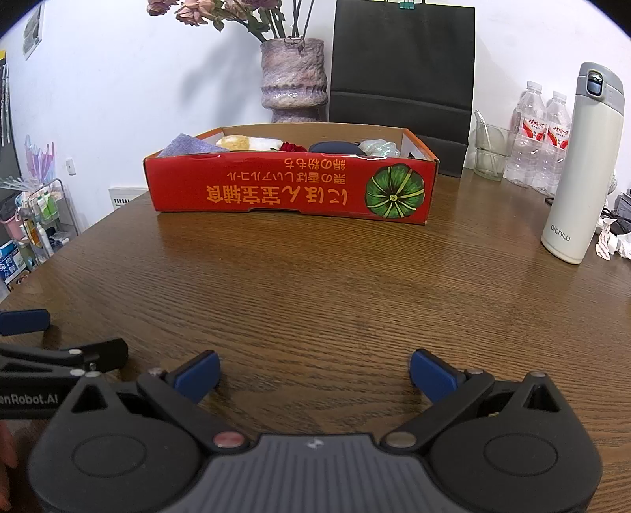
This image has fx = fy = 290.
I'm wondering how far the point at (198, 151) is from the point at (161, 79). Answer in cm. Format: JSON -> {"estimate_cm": 58.4}
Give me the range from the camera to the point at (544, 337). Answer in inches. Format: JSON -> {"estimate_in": 6.4}
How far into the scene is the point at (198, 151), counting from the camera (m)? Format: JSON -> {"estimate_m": 0.344}
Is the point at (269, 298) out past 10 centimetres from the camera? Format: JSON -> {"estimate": true}
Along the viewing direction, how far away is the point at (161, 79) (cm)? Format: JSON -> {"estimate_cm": 61.8}
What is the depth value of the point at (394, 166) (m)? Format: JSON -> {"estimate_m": 0.245}
